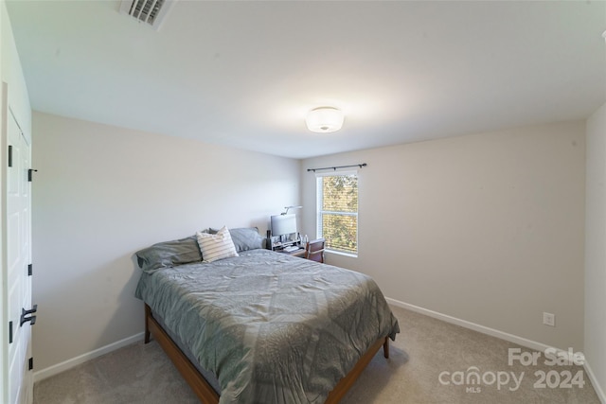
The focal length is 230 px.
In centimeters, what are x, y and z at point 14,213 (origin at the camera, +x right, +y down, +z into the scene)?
(-152, 6, 121)

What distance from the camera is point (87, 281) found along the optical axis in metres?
2.25

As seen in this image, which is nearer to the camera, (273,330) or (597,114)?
(273,330)

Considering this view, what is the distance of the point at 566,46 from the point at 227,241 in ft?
10.6

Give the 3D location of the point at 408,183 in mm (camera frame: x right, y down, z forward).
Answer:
(1472, -264, 3195)

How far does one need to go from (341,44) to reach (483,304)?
10.2 ft

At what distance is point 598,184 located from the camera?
6.19 ft

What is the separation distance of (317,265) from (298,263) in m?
0.23

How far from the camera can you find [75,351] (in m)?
2.16

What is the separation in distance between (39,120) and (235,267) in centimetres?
220

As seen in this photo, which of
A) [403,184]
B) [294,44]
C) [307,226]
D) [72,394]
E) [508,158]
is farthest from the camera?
[307,226]

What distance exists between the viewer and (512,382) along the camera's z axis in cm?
193

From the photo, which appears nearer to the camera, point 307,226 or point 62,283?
point 62,283

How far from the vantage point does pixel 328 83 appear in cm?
152

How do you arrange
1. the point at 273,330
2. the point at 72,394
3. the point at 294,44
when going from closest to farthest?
the point at 294,44, the point at 273,330, the point at 72,394

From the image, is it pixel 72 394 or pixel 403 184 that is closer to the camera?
pixel 72 394

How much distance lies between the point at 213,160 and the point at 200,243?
119cm

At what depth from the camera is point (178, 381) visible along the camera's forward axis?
1.94 metres

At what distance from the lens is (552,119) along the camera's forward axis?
218 cm

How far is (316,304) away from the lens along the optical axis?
1.71m

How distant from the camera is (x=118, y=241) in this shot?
243 cm

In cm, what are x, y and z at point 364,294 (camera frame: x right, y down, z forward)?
(54, 82, 202)

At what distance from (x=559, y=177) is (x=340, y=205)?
2.63 m
